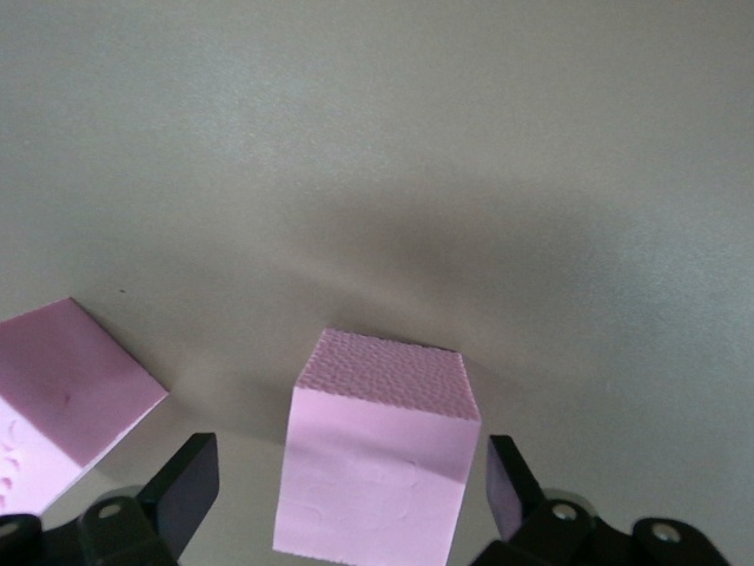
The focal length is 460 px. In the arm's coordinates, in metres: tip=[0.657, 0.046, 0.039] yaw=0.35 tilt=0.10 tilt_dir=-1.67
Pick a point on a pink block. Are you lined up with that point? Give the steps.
Pink block: pixel (383, 423)
Spot straight below the gripper: (352, 460)
Gap right in the image ~ 0.012 m
Gap up in the image ~ 0.022 m
Image right, in the arm's axes = (cos(yaw), sin(yaw)) = (cos(0.35), sin(0.35)) = (0.939, 0.343)
Image up, in the arm's axes = (-sin(yaw), cos(yaw)) = (-0.343, 0.939)
Move = gap right * image right + gap up * image up = 0.012 * (0.939, 0.343) + 0.022 * (-0.343, 0.939) = (0.004, 0.025) m
Goal = tip + move = (0.657, 0.046) + (0.004, 0.025) = (0.661, 0.071) m
Length of the move = sqrt(0.004**2 + 0.025**2) = 0.025 m
Lined up (within 0.02 m)? 0.025 >= 0.02, so no
